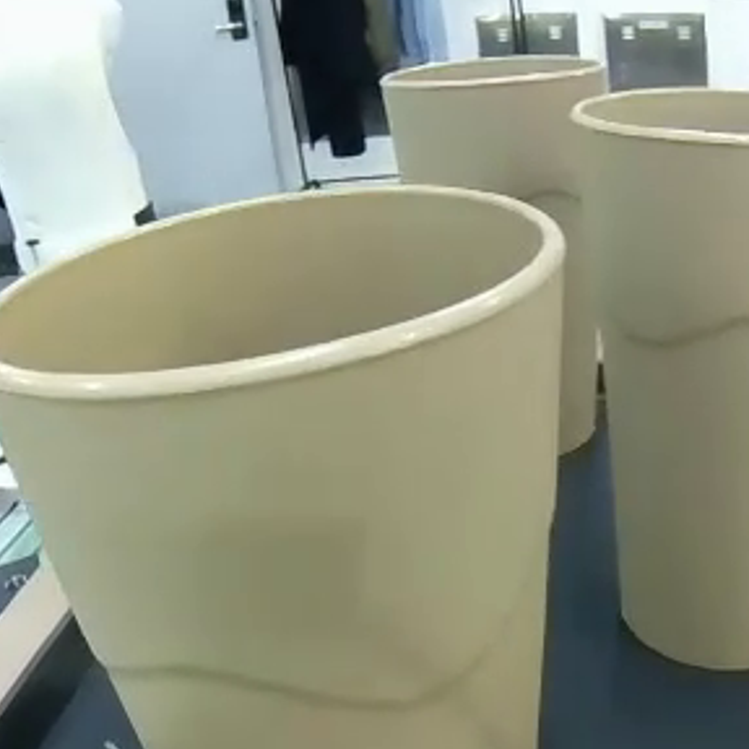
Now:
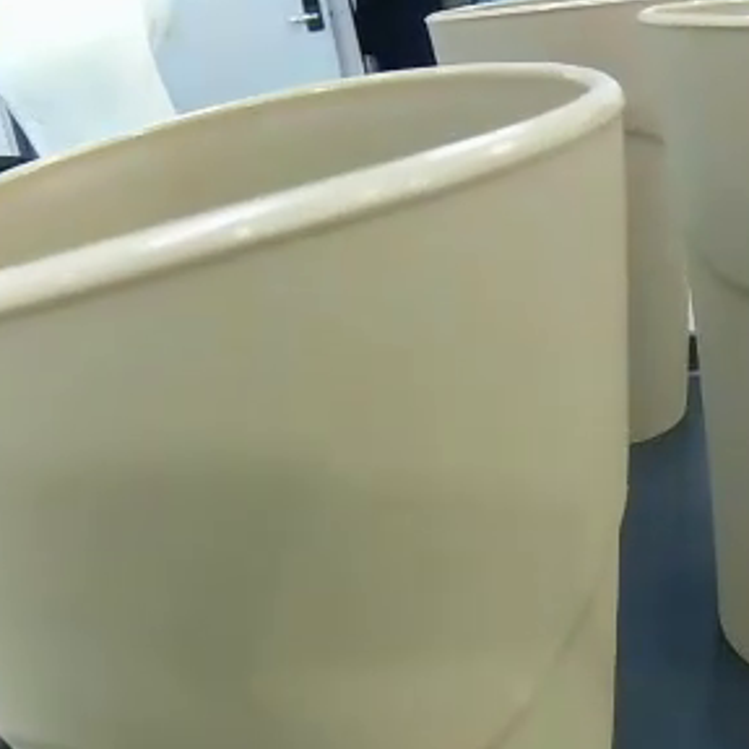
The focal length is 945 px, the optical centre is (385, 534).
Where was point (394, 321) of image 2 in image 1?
[442, 398]
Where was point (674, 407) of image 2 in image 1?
[586, 423]
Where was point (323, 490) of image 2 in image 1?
[395, 492]
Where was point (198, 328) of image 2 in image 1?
[342, 401]
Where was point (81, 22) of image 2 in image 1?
[43, 44]
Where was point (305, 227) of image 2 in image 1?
[404, 348]
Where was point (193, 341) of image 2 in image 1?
[338, 408]
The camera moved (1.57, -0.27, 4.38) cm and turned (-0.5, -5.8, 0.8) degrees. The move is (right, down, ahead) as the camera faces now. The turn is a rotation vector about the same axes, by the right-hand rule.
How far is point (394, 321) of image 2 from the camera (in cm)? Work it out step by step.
Match in image 1: (442, 398)
Lens distortion: small
Without the rotation = (442, 398) rotated by (0.5, 5.8, -0.8) degrees = (537, 387)
Shift in x = 537 − 394 = 143 px
Pixels from centre = 537 − 385 = 152 px
Depth = (focal length × move right − pixels from centre × move ahead) / shift = (945 × 1.57 − 152 × 4.38) / 143 = (1483.65 − 665.76) / 143 = 817.89 / 143 = 5.7 cm
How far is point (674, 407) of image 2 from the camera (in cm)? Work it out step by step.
Match in image 1: (586, 423)
Lens distortion: too large to triangulate
Estimated depth ≈ 32.8 cm
